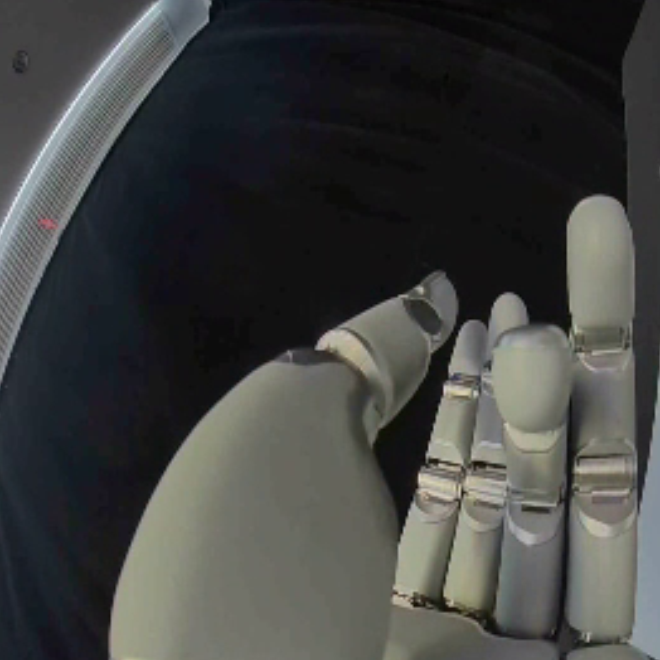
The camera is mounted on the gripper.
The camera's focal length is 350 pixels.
What's the depth to the spot at column 648, row 290? No need to be exact.
231 millimetres, roughly.

Estimate the distance between the camera and the spot at column 215, row 56. No need to be exact.
Approximately 1348 millimetres.

Distance, the spot at column 293, row 91 to the spot at column 215, row 56? No need to be exact.
602 millimetres

Give the depth of the spot at column 154, row 472 relative to the camera. No need to be exact.
761 millimetres or so.

Depth reading at the spot at column 512, row 109? No need to be exact.
Roughly 793 millimetres from the viewpoint.

the depth at the spot at column 404, row 157? No need to be exact.
Depth: 825 millimetres.

Find the distance between the spot at column 648, row 290 and the spot at column 525, row 129. No need to be exact.
That's roughly 690 millimetres.

